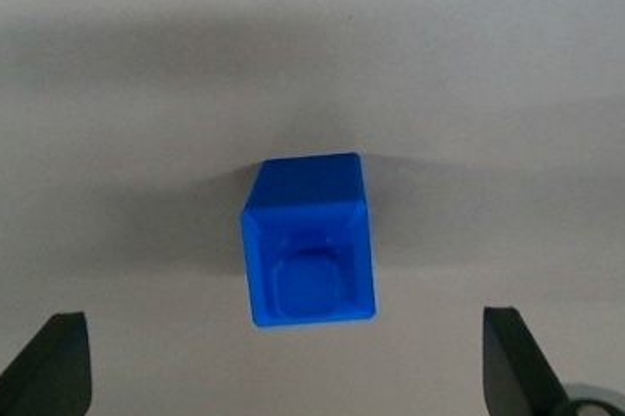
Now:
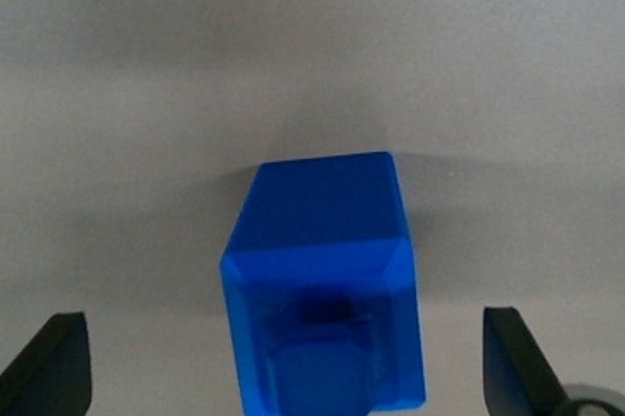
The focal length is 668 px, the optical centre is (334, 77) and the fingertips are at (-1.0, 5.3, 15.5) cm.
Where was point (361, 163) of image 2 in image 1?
[337, 159]
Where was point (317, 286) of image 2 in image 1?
[306, 230]
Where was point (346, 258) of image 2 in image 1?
[324, 212]
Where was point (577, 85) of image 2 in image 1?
[493, 107]
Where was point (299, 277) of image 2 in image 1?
[294, 224]
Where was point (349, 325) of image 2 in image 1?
[325, 252]
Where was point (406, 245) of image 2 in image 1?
[363, 206]
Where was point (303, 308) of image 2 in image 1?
[295, 244]
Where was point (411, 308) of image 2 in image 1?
[366, 254]
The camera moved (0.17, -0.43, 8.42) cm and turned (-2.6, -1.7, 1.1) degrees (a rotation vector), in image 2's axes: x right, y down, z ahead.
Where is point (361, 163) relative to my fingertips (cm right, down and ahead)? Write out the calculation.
Same point in image 1: (337, 159)
Lens distortion: small
With the camera's turn undone = (337, 159) rotated by (2.6, 1.7, -1.1) degrees = (358, 128)
Parallax in y = 128 − 163 = -35 px
Pixels from centre = 128 − 77 = 51 px
Depth = (focal length × move down − pixels from centre × move ahead) ÷ parallax = (668 × (-0.43) − 51 × 8.42) ÷ (-35) = (-287.24 − 429.42) ÷ (-35) = -716.66 ÷ (-35) = 20.5 cm
Right of the camera = (x − centre x) × depth ÷ focal length = (361 − 334) × 20.5 ÷ 668 = 0.8 cm
Down from the camera = (y − centre y) × depth ÷ focal length = (163 − 77) × 20.5 ÷ 668 = 2.6 cm
From the fingertips = (right, down, depth) − fingertips = (0.8, 2.6, 20.5) − (-1.0, 5.3, 15.5) = (1.8, -2.7, 5.0) cm
Between the fingers? no
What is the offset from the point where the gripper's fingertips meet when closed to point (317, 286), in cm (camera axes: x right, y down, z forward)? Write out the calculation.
Same point in image 1: (306, 230)
Lens distortion: small
With the camera's turn undone = (306, 230) rotated by (2.6, 1.7, -1.1) degrees = (329, 199)
Parallax in y = 199 − 286 = -87 px
Pixels from centre = 199 − 77 = 122 px
Depth = (focal length × move down − pixels from centre × move ahead) ÷ parallax = (668 × (-0.43) − 122 × 8.42) ÷ (-87) = (-287.24 − 1027.24) ÷ (-87) = -1314.48 ÷ (-87) = 15.1 cm
Right of the camera = (x − centre x) × depth ÷ focal length = (317 − 334) × 15.1 ÷ 668 = -0.4 cm
Down from the camera = (y − centre y) × depth ÷ focal length = (286 − 77) × 15.1 ÷ 668 = 4.7 cm
From the fingertips = (right, down, depth) − fingertips = (-0.4, 4.7, 15.1) − (-1.0, 5.3, 15.5) = (0.6, -0.6, -0.4) cm
Between the fingers? yes
